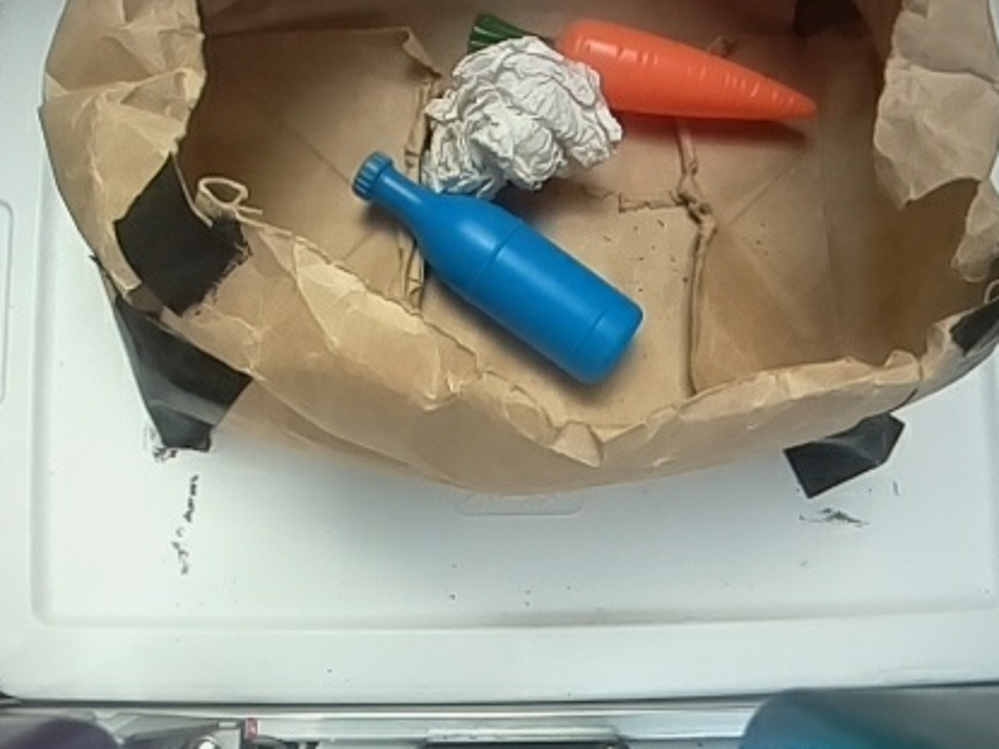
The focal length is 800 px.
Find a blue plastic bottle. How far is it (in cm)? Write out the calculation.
Position in the image: (501, 270)
Opposite edges: (362, 166), (623, 355)
Span in the image = √((623 − 362)² + (355 − 166)²) = 322 px
Actual span ≈ 11.3 cm
Distance from the camera = focal length × actual span ÷ span in the image = 800 × 11.3 ÷ 322 = 28.1 cm
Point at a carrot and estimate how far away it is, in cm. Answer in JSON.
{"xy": [684, 73], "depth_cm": 27.8}
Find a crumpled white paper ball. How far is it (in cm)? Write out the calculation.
Position in the image: (521, 114)
Opposite edges: (424, 152), (599, 82)
Span in the image = √((599 − 424)² + (152 − 82)²) = 188 px
Actual span ≈ 6.4 cm
Distance from the camera = focal length × actual span ÷ span in the image = 800 × 6.4 ÷ 188 = 27.2 cm
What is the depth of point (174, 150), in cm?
18.4
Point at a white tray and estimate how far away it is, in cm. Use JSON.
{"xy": [521, 598], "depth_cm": 28.6}
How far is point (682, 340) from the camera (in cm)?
29.6
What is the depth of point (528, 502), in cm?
28.9
